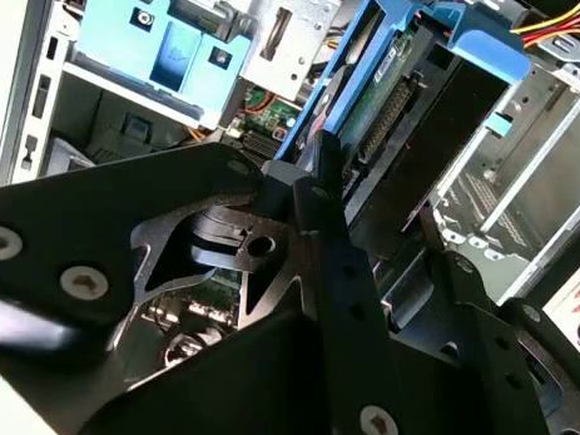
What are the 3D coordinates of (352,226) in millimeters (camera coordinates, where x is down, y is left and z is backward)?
(2, -18, -140)

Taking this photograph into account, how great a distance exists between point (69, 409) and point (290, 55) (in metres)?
0.234

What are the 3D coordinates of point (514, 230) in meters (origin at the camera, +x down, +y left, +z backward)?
(0.010, -0.173, -0.368)

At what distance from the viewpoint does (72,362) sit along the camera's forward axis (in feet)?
0.229

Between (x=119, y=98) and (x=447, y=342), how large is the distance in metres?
0.414

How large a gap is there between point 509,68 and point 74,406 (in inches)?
4.49

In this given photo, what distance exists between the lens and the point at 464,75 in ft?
0.394

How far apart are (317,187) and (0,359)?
0.072 metres

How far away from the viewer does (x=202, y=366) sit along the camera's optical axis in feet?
0.234

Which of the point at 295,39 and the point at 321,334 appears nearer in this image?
the point at 321,334

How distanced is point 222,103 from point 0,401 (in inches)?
8.90

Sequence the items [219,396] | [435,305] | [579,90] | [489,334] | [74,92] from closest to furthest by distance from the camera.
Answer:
[219,396] → [489,334] → [435,305] → [579,90] → [74,92]

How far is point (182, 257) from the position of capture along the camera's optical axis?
107 mm

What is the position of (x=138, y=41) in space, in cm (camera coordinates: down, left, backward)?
(-9.1, 7.8, -26.3)

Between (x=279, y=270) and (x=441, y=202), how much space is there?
0.252m

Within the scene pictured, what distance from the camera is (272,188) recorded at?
0.386ft

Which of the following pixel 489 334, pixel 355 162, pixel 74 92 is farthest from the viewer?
pixel 74 92

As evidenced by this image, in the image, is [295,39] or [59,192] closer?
[59,192]

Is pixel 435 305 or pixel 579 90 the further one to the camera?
pixel 579 90

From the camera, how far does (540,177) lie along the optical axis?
390 mm

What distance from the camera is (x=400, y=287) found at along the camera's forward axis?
132 mm

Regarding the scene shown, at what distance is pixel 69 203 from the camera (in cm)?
8.3

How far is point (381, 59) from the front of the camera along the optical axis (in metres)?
0.155
